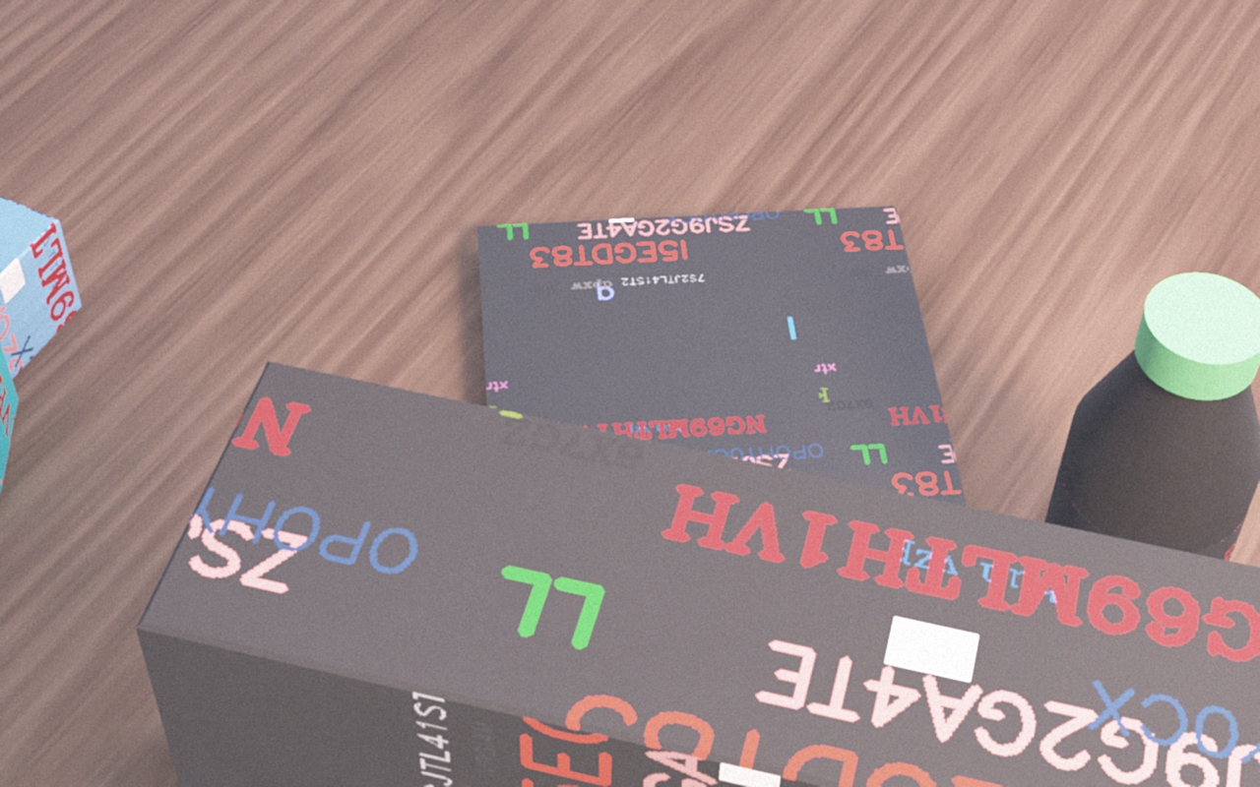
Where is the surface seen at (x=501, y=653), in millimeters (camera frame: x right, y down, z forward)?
(-18, 36, 295)

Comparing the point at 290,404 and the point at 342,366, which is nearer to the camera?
the point at 290,404

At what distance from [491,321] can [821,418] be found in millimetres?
113

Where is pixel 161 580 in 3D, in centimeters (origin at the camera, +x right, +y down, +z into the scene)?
(-6.6, 2.6, 30.2)

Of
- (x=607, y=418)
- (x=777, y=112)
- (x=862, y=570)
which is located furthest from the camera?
(x=777, y=112)

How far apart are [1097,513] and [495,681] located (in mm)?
292

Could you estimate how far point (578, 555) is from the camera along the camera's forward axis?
1.005ft

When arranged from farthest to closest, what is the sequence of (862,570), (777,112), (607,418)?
1. (777,112)
2. (607,418)
3. (862,570)

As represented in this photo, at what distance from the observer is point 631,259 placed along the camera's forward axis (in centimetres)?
72.1

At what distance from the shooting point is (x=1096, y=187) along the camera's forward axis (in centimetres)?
76.8

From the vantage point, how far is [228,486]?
313 millimetres

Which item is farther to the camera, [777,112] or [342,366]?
[777,112]

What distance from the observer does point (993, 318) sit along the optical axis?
0.72 m

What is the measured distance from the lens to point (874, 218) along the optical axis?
2.412 feet

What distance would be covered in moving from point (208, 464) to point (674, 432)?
5.83 inches

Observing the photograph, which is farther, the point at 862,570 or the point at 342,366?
the point at 342,366

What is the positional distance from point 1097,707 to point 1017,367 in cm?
42.8

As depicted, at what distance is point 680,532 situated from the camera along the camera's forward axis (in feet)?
1.01

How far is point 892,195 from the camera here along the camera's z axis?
0.76 meters

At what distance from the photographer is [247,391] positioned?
0.70 m

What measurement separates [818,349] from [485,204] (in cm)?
13.9

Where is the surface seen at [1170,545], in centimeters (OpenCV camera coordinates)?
(13.8, 3.9, 54.5)

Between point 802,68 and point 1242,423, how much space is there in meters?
0.32
